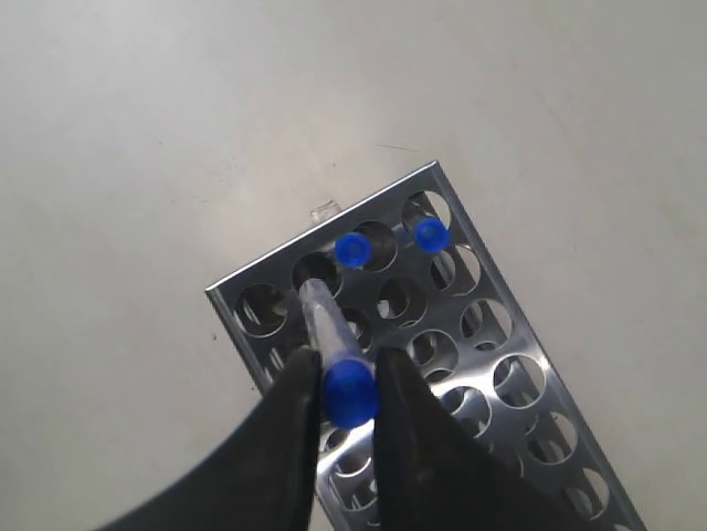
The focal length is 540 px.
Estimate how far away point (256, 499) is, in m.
0.064
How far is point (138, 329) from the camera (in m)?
0.295
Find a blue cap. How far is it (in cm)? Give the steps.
Position in the image: (349, 387)
Opposite edges: (350, 360), (350, 428)
Apparent span = 428 - 360 = 68 px
Physical span ≈ 1.6 cm
Depth = focal length * physical span / apparent span = 540 * 1.6 / 68 = 12.7 cm
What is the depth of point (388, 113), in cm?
31.4
